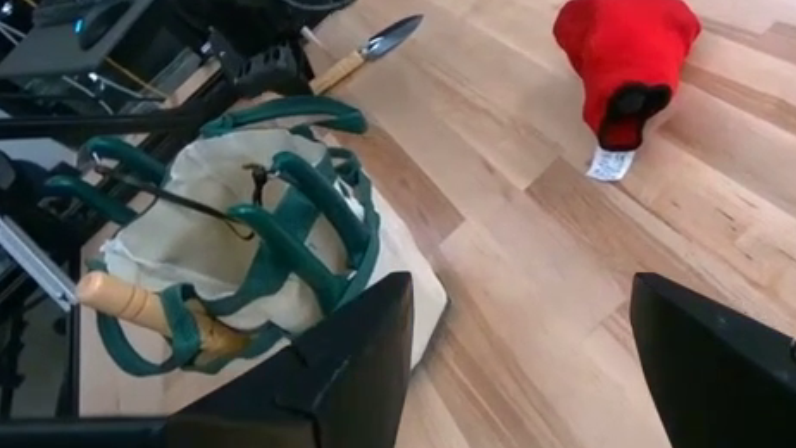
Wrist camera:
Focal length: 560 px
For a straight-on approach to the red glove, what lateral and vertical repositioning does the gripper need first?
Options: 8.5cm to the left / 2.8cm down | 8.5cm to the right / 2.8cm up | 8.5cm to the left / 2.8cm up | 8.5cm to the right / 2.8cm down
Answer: 8.5cm to the right / 2.8cm up
